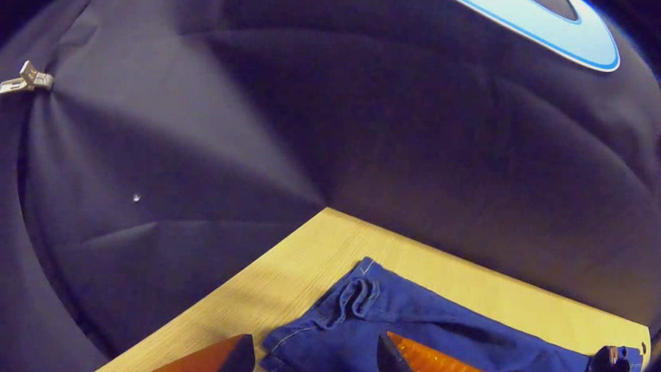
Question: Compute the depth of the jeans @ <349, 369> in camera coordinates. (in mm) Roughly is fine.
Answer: About 178 millimeters.

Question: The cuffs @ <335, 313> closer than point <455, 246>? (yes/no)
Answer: Yes.

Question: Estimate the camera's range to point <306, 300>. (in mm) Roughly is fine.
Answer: About 273 millimeters.

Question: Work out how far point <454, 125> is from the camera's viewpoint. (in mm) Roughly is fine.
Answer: About 264 millimeters.

